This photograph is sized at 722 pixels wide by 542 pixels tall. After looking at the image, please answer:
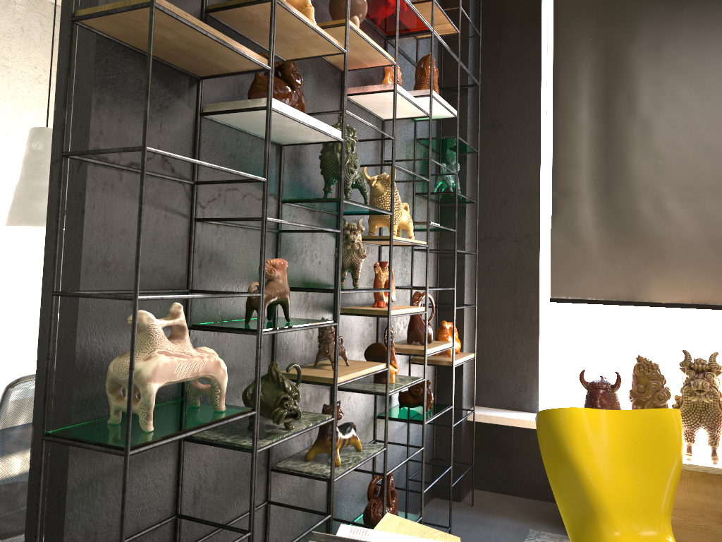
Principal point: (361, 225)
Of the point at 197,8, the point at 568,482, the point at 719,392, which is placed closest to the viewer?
the point at 197,8

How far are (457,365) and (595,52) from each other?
2.29 metres

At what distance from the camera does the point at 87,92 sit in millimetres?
1614

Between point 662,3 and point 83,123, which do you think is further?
point 662,3

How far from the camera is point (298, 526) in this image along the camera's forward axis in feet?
8.31

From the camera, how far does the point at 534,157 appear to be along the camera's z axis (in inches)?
169

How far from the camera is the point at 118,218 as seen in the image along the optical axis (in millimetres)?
1683

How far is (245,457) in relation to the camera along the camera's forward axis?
2.20 m

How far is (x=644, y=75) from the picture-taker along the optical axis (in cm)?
403

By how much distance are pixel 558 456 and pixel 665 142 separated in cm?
224

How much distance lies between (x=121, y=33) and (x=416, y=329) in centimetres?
221

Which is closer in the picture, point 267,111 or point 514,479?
point 267,111

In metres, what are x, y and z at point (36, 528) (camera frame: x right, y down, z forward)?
(-0.75, 0.70, 1.44)

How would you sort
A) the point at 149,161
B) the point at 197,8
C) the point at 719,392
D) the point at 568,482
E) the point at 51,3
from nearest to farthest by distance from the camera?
1. the point at 51,3
2. the point at 149,161
3. the point at 197,8
4. the point at 568,482
5. the point at 719,392

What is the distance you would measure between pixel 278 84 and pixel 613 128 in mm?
2820

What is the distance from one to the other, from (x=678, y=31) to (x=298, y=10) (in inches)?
113

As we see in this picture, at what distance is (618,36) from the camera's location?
413 cm

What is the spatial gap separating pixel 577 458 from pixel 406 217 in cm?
132

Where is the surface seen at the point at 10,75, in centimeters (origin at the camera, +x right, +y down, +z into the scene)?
(-83, -35, 147)

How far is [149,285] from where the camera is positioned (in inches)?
70.3

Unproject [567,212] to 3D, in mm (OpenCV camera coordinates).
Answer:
(1384, -87, 4186)

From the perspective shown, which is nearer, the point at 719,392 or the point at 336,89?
the point at 336,89

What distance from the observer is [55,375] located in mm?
1578
